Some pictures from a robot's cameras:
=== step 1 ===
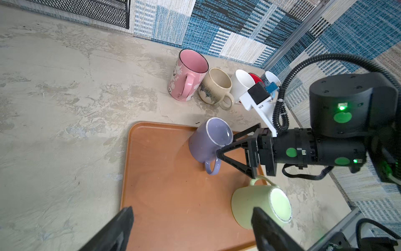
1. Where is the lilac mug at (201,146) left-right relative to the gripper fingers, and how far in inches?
Right 1 inch.
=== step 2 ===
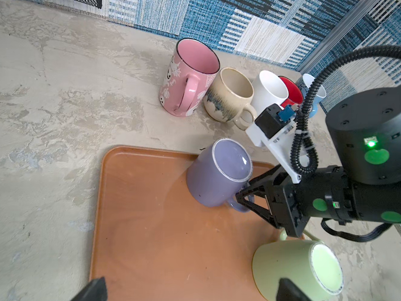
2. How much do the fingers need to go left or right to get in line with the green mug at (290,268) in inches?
Right 5 inches.
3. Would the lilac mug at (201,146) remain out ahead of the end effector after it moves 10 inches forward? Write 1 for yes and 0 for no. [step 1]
0
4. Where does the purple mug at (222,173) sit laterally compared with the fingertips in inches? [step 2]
Right 2 inches.
